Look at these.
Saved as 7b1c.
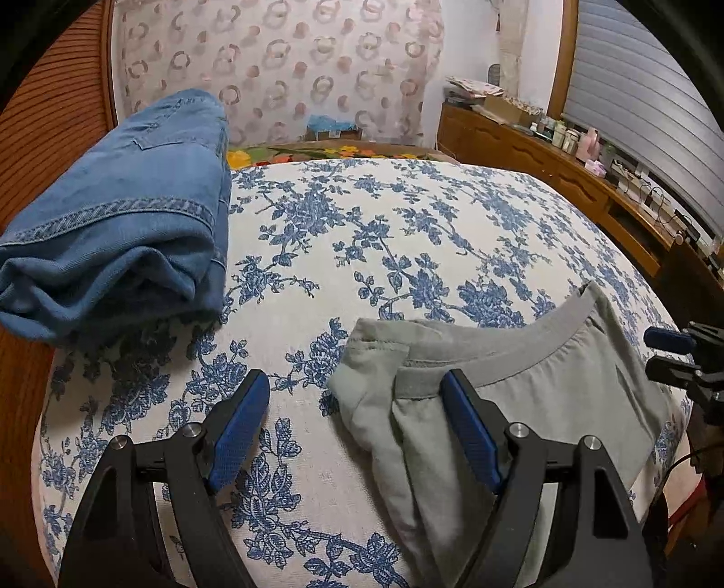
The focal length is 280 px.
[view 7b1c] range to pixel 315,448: 0.11 m
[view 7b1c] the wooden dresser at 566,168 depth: 0.98 m
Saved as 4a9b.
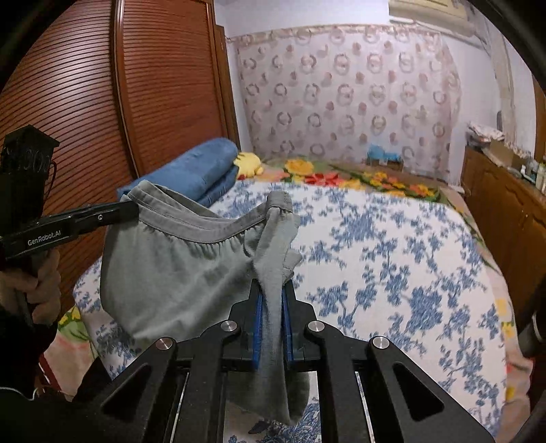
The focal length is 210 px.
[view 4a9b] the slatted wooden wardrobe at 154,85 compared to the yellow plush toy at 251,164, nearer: the slatted wooden wardrobe
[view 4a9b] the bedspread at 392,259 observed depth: 0.27 m
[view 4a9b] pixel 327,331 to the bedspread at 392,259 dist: 0.25 m
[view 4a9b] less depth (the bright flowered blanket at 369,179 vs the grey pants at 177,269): the grey pants
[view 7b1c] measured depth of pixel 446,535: 0.07 m
